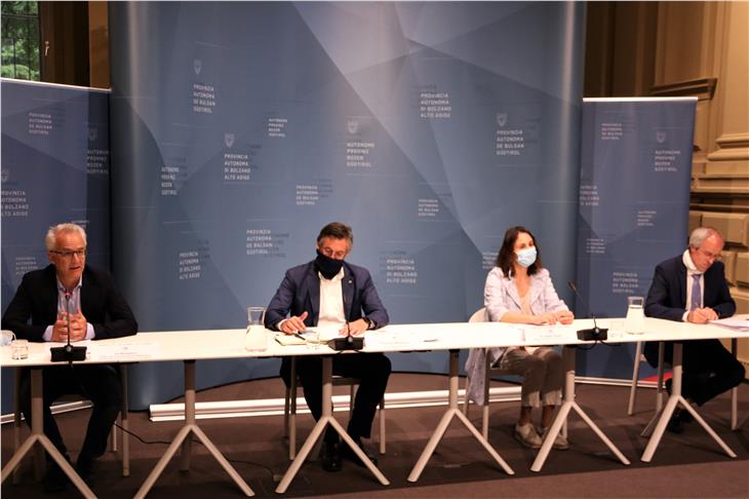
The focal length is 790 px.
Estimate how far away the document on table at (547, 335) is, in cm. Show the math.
Edges: (523, 336), (576, 333)
True span parallel to the image plane ≈ 24.8 cm
Span in pixels = √((576 - 523)² + (336 - 333)²) = 53 px
Distance from the camera = focal length × true span / span in pixels = 790 × 24.8 / 53 = 369.7 cm
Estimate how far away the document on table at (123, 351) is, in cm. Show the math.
Edges: (88, 352), (158, 351)
True span parallel to the image plane ≈ 28.7 cm
Span in pixels = √((158 - 88)² + (352 - 351)²) = 70 px
Distance from the camera = focal length × true span / span in pixels = 790 × 28.7 / 70 = 323.9 cm
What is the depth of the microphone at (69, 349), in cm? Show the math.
Edges: (68, 292), (68, 362)
True span parallel to the image plane ≈ 27.6 cm
Span in pixels = 362 - 292 = 70 px
Distance from the camera = focal length × true span / span in pixels = 790 × 27.6 / 70 = 311.5 cm
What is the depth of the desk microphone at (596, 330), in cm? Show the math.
Edges: (573, 281), (583, 341)
True span parallel to the image plane ≈ 28.0 cm
Span in pixels = √((583 - 573)² + (341 - 281)²) = 61 px
Distance from the camera = focal length × true span / span in pixels = 790 × 28.0 / 61 = 362.6 cm
